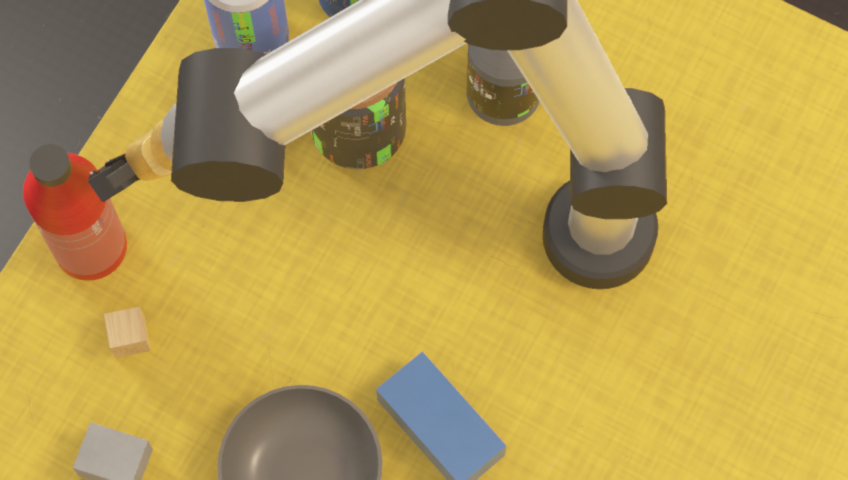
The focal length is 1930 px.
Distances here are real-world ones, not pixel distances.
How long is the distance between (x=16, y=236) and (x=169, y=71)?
0.849 m

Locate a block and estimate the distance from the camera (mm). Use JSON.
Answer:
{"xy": [440, 421], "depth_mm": 1546}

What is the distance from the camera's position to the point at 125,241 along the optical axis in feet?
5.334

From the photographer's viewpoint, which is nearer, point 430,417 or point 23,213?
point 430,417

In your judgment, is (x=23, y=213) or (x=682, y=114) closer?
(x=682, y=114)

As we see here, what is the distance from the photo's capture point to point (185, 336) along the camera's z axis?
1.607 metres

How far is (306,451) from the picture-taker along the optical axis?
5.151 feet

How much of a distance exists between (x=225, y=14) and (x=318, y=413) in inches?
13.19

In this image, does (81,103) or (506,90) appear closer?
(506,90)

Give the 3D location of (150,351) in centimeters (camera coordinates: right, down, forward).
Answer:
(-22.7, 9.2, 160.3)

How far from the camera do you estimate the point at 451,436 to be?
1542mm

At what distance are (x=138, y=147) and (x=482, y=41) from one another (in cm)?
30.6

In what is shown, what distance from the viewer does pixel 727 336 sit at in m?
1.606

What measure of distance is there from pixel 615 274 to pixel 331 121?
0.265m

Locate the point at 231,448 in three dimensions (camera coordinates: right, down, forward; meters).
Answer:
(-0.154, 0.167, 1.551)

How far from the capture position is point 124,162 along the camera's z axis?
141.4 cm

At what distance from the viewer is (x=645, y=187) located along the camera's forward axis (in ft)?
4.656

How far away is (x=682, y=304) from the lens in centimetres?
161.5
